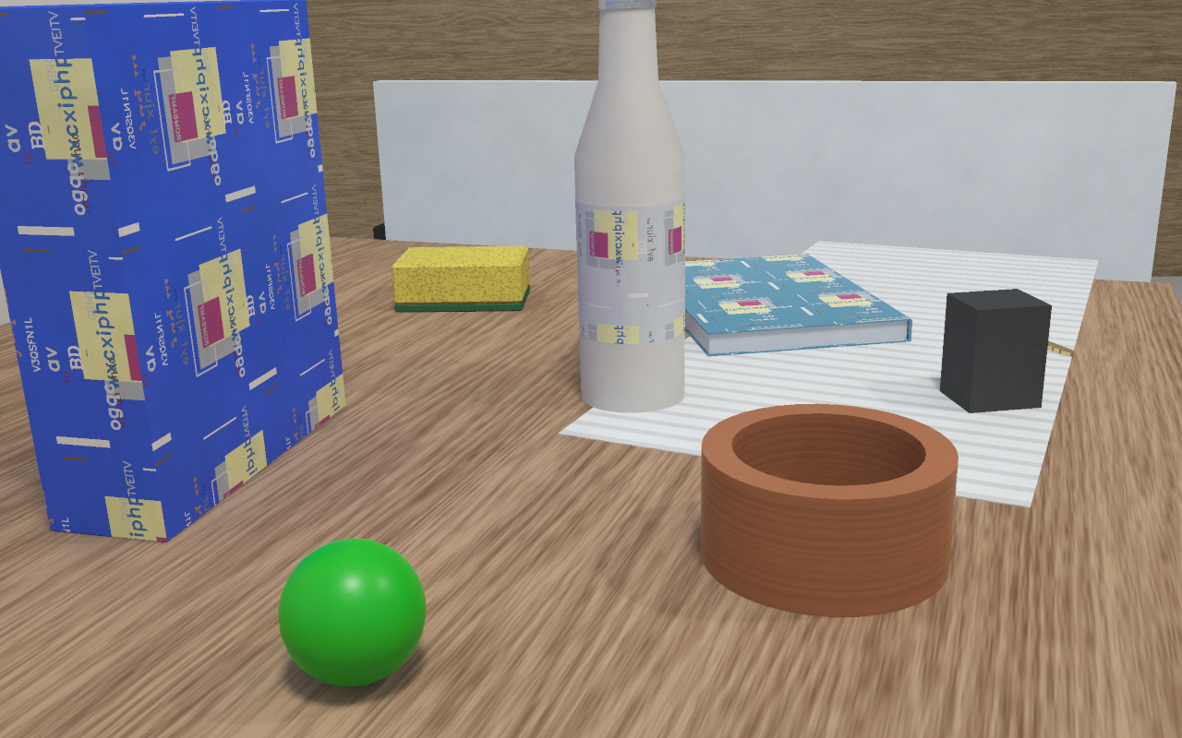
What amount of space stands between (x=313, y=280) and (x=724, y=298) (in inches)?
12.16

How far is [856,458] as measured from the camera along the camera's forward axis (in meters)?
0.494

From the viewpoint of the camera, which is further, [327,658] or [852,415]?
[852,415]

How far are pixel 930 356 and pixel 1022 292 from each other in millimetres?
94

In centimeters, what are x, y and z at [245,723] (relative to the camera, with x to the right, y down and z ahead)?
(-11.2, 11.5, 37.2)

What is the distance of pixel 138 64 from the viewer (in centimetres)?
46.0

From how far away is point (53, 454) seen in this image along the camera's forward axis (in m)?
0.497

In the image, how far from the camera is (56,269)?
18.39 inches

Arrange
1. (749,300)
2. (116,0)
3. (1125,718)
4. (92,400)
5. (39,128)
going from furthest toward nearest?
1. (116,0)
2. (749,300)
3. (92,400)
4. (39,128)
5. (1125,718)

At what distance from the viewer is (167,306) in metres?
0.488

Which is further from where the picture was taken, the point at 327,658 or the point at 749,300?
the point at 749,300

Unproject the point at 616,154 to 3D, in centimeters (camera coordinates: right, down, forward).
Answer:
(1.3, -11.1, 59.3)

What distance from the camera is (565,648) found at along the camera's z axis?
16.13 inches

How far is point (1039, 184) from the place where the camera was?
1116 millimetres

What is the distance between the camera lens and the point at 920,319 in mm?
797

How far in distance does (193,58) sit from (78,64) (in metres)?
0.068

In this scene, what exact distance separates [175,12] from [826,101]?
2.640ft

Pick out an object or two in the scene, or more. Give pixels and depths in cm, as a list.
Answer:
- box (163,253): 48.4 cm
- block (995,350): 61.2 cm
